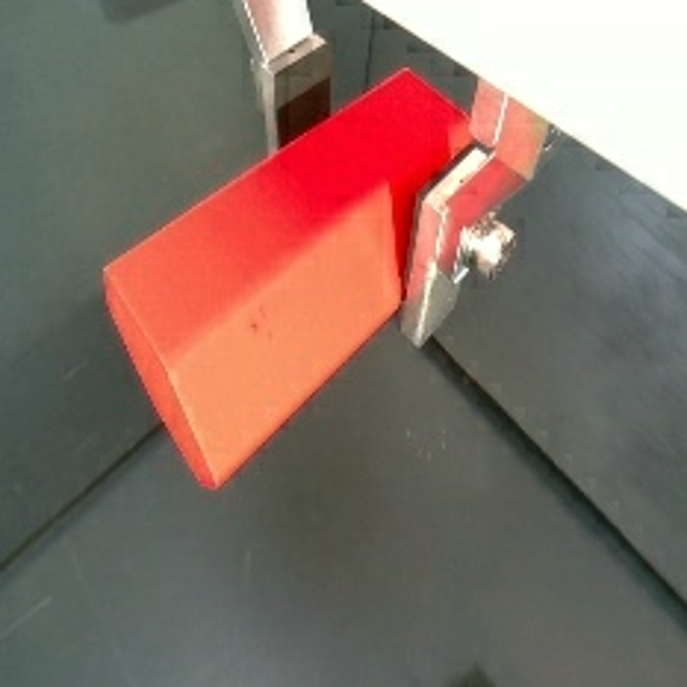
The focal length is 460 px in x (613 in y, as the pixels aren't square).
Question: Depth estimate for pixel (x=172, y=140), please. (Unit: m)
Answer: About 0.286 m from the camera.

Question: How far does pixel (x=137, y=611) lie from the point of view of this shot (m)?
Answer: I'd estimate 0.258 m.

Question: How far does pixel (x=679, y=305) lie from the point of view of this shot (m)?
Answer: Looks like 0.277 m.

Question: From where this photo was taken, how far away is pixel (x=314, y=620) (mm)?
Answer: 264 mm from the camera.

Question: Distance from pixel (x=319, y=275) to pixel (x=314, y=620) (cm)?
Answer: roughly 20.2 cm

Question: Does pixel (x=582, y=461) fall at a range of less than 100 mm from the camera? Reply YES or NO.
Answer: NO

